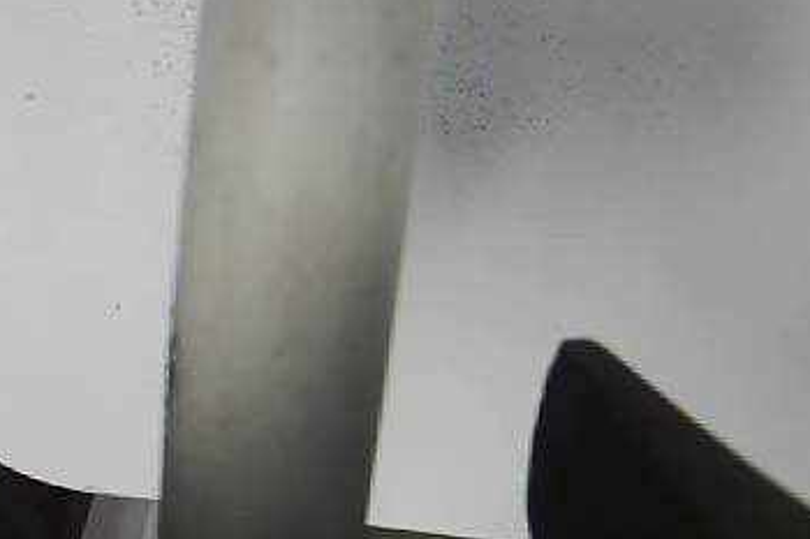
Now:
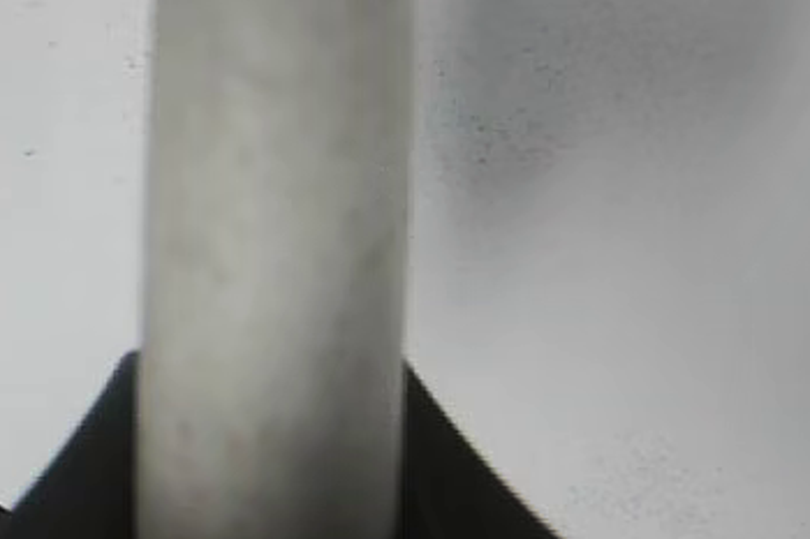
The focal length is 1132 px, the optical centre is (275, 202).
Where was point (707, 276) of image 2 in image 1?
[691, 253]
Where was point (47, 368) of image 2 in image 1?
[37, 313]
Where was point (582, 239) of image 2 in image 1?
[571, 210]
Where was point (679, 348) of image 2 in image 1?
[659, 323]
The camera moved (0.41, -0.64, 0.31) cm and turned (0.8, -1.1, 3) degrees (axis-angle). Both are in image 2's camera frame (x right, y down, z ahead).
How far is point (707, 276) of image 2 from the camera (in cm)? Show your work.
Match in image 1: (691, 253)
Lens distortion: small
Without the rotation = (691, 253) rotated by (-0.8, 1.1, -3) degrees = (719, 247)
Disparity in y = 247 − 276 = -29 px
Pixels from centre = 247 − 202 = 45 px
Depth = (focal length × move down − pixels from centre × move ahead) ÷ disparity = (1132 × (-0.64) − 45 × 0.31) ÷ (-29) = (-724.48 − 13.95) ÷ (-29) = -738.43 ÷ (-29) = 25.5 cm
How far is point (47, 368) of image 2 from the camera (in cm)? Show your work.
Match in image 1: (37, 313)
Lens distortion: small
Without the rotation = (37, 313) rotated by (-0.8, 1.1, -3) degrees = (66, 340)
Disparity in y = 340 − 368 = -28 px
Pixels from centre = 340 − 202 = 138 px
Depth = (focal length × move down − pixels from centre × move ahead) ÷ disparity = (1132 × (-0.64) − 138 × 0.31) ÷ (-28) = (-724.48 − 42.78) ÷ (-28) = -767.26 ÷ (-28) = 27.4 cm
